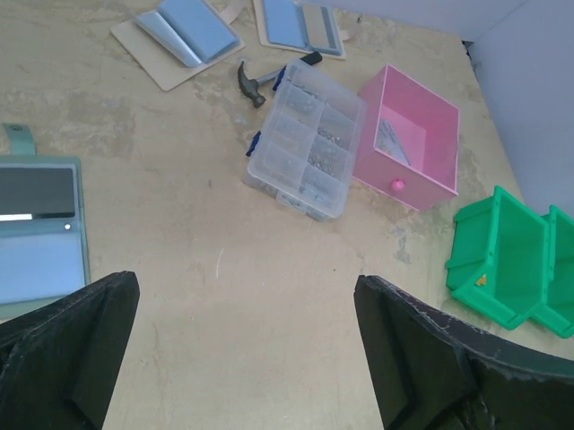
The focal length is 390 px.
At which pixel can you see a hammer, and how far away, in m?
(249, 86), 0.532 m

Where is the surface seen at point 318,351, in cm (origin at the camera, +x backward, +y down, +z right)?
(-46.9, 16.5, 3.8)

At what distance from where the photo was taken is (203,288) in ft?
1.400

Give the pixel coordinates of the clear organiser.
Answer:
(307, 142)

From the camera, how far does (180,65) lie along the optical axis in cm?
49.9

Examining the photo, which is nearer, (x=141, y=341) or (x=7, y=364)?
(x=7, y=364)

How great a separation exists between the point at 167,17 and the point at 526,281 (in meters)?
0.645

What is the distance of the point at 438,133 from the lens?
0.657 meters

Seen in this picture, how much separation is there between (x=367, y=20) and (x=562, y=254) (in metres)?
0.560

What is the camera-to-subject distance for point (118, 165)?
425 millimetres

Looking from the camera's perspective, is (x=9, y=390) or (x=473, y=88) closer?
(x=9, y=390)

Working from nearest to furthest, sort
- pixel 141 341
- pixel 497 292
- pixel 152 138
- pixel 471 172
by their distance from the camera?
1. pixel 141 341
2. pixel 152 138
3. pixel 497 292
4. pixel 471 172

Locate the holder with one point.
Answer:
(22, 237)

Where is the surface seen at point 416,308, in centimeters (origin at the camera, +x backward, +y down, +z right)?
(-10.4, 2.5, 3.4)

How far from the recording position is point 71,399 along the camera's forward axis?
9.3cm

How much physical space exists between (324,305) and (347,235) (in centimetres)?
10.8

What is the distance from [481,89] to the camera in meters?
0.897

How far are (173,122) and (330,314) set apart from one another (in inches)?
12.28

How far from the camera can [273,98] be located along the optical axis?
0.557 m

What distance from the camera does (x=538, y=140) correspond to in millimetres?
797
